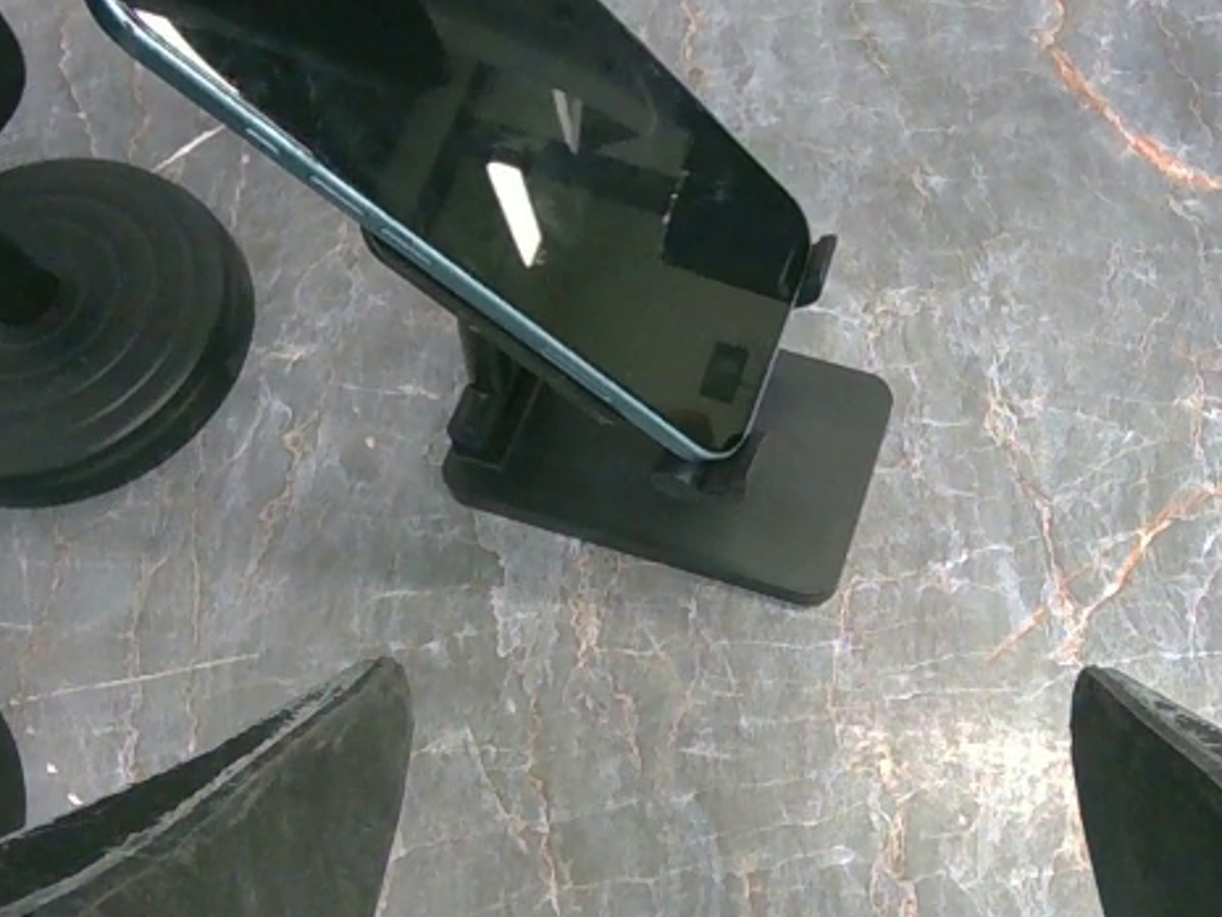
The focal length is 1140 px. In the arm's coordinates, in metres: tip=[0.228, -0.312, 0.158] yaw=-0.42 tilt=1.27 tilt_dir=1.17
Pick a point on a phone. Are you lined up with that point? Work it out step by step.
Phone: pixel (392, 48)
Where the gripper would land if lowered vertically: (778, 856)
Gap right in the picture ≈ -0.061 m
Gap up in the picture ≈ 0.119 m
Picture right, in the arm's axes = (cos(yaw), sin(yaw)) = (cos(-0.42), sin(-0.42)) = (0.913, -0.408)
Picture up, in the arm's axes = (-sin(yaw), cos(yaw)) = (0.408, 0.913)
Move = gap right × picture right + gap up × picture up = -0.061 × (0.913, -0.408) + 0.119 × (0.408, 0.913) = (-0.007, 0.134) m
Goal = tip + move = (0.228, -0.312) + (-0.007, 0.134) = (0.221, -0.178) m
Length of the move = √((-0.007)² + 0.134²) = 0.134 m
Lined up (within 0.02 m)? 0.134 ≥ 0.02, so no
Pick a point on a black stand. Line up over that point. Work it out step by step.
Black stand: pixel (53, 329)
Where the gripper would land if lowered vertically: (778, 856)
Gap right in the picture ≈ -0.203 m
Gap up in the picture ≈ 0.144 m
Picture right, in the arm's axes = (cos(yaw), sin(yaw)) = (cos(-0.42), sin(-0.42)) = (0.913, -0.408)
Picture up, in the arm's axes = (-sin(yaw), cos(yaw)) = (0.408, 0.913)
Move = gap right × picture right + gap up × picture up = -0.203 × (0.913, -0.408) + 0.144 × (0.408, 0.913) = (-0.127, 0.214) m
Goal = tip + move = (0.228, -0.312) + (-0.127, 0.214) = (0.101, -0.098) m
Length of the move = √((-0.127)² + 0.214²) = 0.249 m
Lined up to begin with (within 0.02 m)? 0.249 ≥ 0.02, so no
